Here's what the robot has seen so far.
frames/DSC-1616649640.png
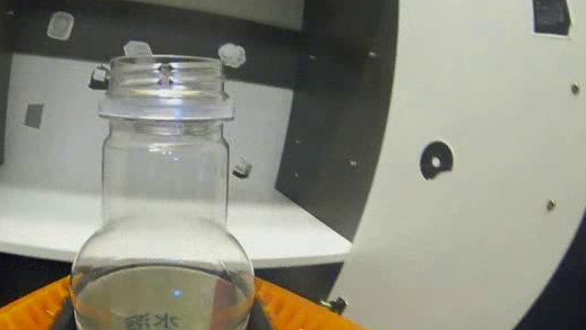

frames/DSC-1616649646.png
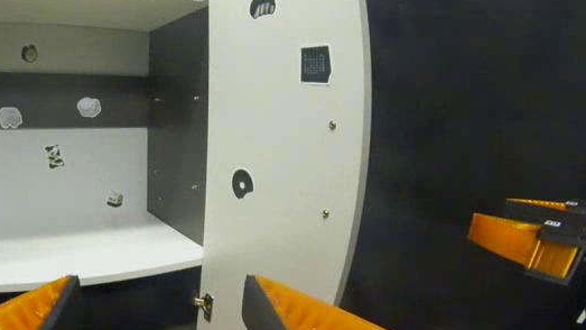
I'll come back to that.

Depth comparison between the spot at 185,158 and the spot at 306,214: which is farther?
The spot at 185,158.
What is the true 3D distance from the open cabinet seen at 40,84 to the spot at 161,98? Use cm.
Roughly 23.3 centimeters.
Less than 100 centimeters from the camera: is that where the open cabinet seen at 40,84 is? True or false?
True.
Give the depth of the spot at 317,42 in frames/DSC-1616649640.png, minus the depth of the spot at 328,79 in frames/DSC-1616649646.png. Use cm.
22.2 centimeters.
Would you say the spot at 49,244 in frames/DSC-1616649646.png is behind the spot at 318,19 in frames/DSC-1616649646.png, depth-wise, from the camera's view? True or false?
True.
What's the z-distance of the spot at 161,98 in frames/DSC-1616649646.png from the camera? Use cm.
Roughly 61.8 centimeters.
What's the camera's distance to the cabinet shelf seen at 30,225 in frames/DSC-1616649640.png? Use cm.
Roughly 29.6 centimeters.
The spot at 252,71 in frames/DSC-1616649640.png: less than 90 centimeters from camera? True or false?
True.
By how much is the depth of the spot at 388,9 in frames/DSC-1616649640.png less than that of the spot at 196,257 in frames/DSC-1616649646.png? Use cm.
10.5 centimeters.
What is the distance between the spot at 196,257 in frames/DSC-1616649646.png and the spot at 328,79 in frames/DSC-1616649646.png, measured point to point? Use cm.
Roughly 35.3 centimeters.
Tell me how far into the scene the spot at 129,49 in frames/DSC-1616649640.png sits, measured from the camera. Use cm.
Roughly 47.9 centimeters.
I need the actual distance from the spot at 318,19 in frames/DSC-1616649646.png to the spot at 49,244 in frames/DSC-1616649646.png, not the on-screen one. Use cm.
Roughly 53.4 centimeters.
